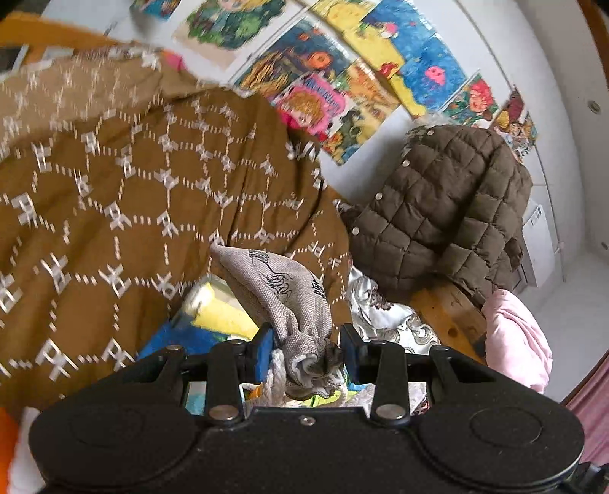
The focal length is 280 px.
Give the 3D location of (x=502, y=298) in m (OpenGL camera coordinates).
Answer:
(0.440, -0.081, -0.536)

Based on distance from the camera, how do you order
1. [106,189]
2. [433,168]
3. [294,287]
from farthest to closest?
[433,168] > [106,189] > [294,287]

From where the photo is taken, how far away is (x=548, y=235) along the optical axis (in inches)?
54.59

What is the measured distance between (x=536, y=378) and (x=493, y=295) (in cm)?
23.2

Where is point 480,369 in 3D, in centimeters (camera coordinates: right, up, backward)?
(5.5, -3.4, -7.4)

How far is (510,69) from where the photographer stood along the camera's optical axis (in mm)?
930

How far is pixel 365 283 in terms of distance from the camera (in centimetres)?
76.8

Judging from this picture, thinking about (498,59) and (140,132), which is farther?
(498,59)

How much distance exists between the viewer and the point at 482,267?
0.619 metres

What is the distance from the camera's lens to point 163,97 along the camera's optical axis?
16.08 inches

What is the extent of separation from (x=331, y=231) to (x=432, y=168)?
0.424 m

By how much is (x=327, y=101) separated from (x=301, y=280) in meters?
0.965

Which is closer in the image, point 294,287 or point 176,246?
point 294,287

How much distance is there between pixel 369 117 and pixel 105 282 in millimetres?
1054

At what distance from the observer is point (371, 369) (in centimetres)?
9.9

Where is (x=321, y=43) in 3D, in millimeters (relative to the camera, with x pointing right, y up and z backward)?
(49, 784, -796)

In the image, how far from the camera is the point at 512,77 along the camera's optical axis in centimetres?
95.3

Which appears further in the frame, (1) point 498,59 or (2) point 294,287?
(1) point 498,59

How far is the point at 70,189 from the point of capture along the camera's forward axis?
0.222 metres

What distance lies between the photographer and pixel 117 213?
0.257 m

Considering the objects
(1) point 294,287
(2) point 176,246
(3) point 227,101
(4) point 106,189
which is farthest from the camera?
(3) point 227,101

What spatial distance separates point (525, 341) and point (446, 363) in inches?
25.45

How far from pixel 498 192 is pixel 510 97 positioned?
90.9cm
